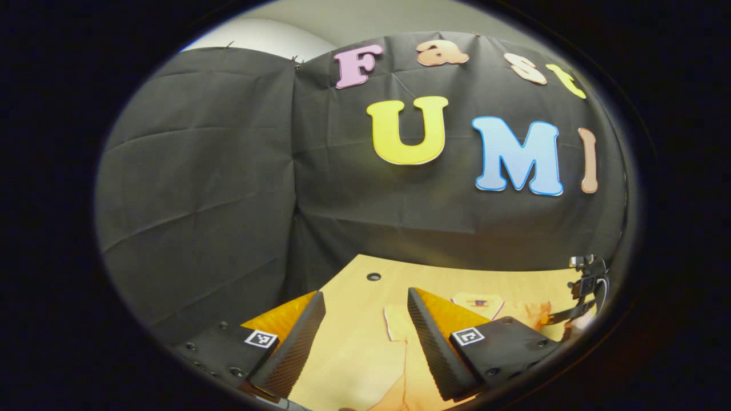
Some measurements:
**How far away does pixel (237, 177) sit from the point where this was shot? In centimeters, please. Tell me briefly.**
Pixel (237, 177) appears at a camera distance of 67.0 centimeters.

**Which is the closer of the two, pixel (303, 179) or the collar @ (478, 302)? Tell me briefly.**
Checking pixel (303, 179) against the collar @ (478, 302), the one with less depth is the collar @ (478, 302).

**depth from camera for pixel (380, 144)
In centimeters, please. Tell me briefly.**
Pixel (380, 144) appears at a camera distance of 72.9 centimeters.

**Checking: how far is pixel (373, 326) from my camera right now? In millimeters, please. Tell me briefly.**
Pixel (373, 326) lies at roughly 459 millimeters from the camera.

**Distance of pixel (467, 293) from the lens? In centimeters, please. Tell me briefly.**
Pixel (467, 293) lies at roughly 54.1 centimeters from the camera.

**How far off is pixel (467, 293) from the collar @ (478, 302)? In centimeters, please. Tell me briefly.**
The Euclidean distance from the collar @ (478, 302) to pixel (467, 293) measures 6.7 centimeters.

